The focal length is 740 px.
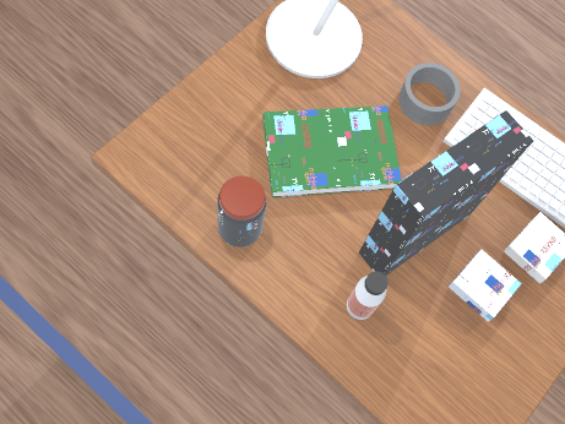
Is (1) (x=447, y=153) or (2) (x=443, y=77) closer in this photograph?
(1) (x=447, y=153)

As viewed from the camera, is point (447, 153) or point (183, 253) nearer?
point (447, 153)

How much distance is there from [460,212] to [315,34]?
16.23 inches

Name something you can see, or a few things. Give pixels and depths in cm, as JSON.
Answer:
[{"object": "bottle", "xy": [367, 295], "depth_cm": 100.3}, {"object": "book", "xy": [330, 151], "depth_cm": 117.2}, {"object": "box", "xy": [443, 193], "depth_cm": 89.4}]

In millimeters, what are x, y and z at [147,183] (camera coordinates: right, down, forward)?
(-208, -45, 1151)

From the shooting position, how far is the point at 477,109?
122.9cm

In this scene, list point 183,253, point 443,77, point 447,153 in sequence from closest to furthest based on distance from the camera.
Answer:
point 447,153 → point 443,77 → point 183,253

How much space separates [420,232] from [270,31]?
1.589 feet

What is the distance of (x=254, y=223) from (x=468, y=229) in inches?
14.14

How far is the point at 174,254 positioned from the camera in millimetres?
1902

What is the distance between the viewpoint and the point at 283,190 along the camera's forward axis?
1140 mm

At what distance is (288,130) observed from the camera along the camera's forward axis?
1.18 meters

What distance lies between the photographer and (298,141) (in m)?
1.17

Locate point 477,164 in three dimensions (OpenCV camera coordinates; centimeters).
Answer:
(24.4, -5.9, 91.2)

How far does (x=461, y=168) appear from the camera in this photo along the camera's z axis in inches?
35.77

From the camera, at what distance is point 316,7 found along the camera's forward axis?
4.192ft

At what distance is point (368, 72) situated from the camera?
1258 millimetres

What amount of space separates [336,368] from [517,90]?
1.40 meters
